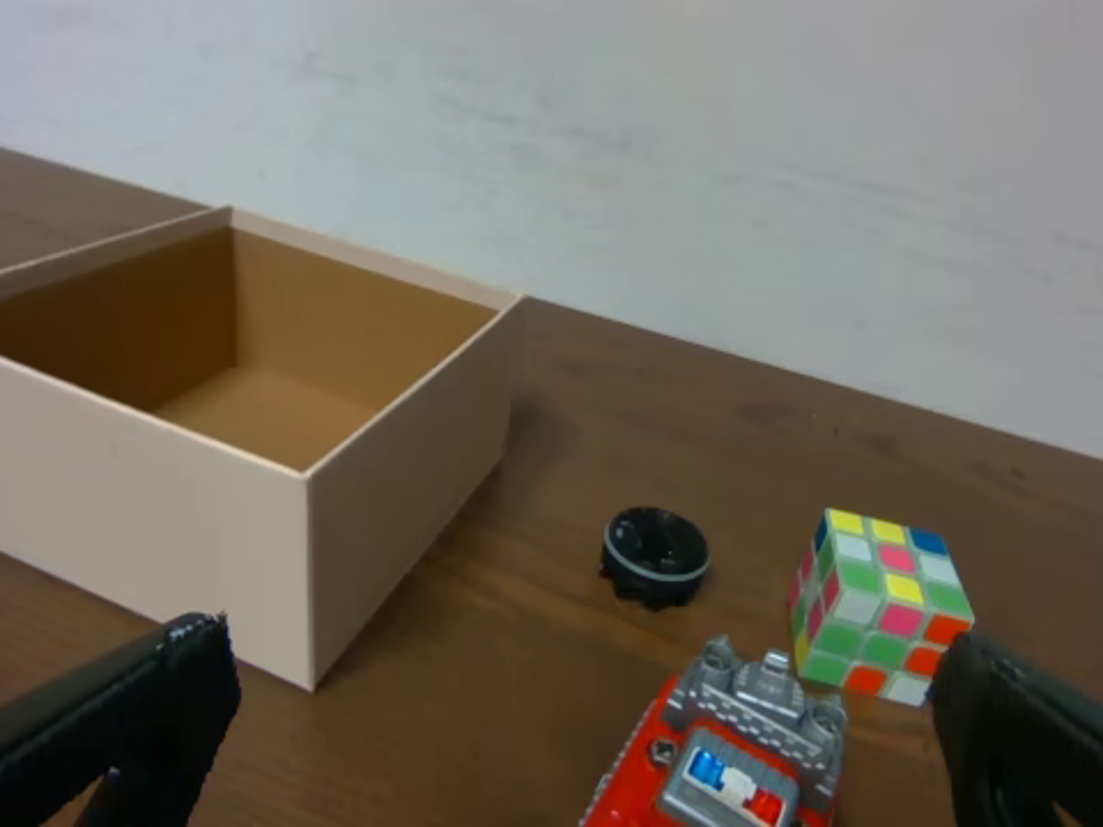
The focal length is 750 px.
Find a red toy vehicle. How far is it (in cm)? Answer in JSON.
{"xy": [729, 761], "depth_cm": 21.0}
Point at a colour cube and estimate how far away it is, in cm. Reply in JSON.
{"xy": [876, 598], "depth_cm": 30.0}
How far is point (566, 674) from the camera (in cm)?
30.9
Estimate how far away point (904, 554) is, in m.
0.327
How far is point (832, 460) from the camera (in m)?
0.501
